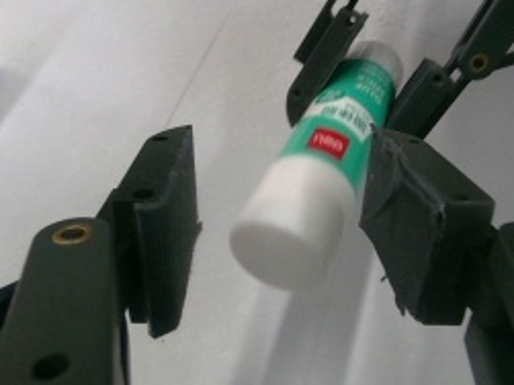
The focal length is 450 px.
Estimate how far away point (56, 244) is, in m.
0.076
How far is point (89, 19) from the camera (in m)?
0.239
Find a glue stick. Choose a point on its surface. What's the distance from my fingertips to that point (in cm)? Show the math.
Where the fingertips would meet: pixel (271, 187), depth: about 10.8 cm
Glue stick: pixel (297, 211), depth: about 10.4 cm
Forward = object depth - fingertip depth = 10.4 - 10.8 = -0.4 cm
Right of the fingertips: about 0.6 cm
Down from the fingertips: about 0.6 cm
Distance = sqrt(forward^2 + right^2 + down^2) = sqrt((-0.4)^2 + 0.6^2 + 0.6^2) = 0.9 cm
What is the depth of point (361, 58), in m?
0.151
